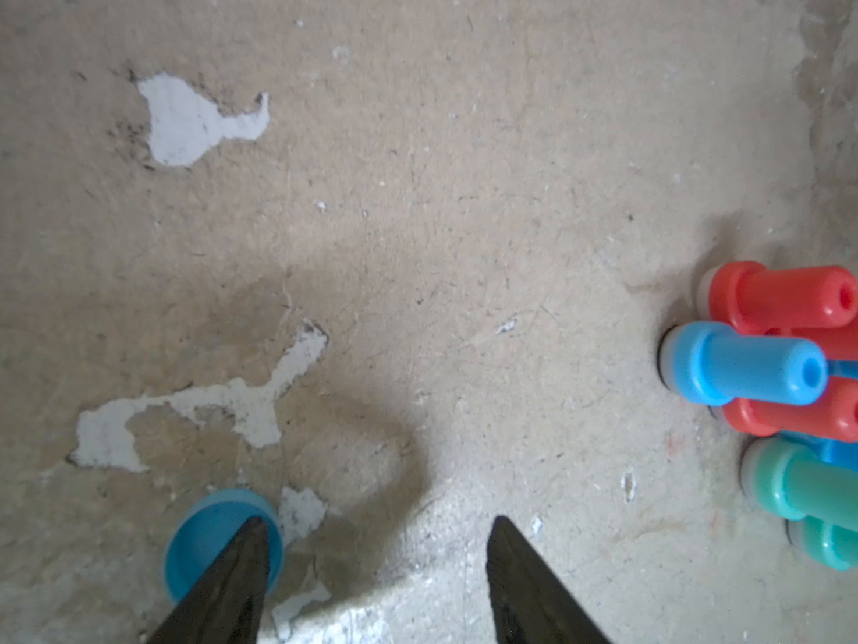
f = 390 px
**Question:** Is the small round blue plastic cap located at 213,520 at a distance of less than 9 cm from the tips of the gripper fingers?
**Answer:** yes

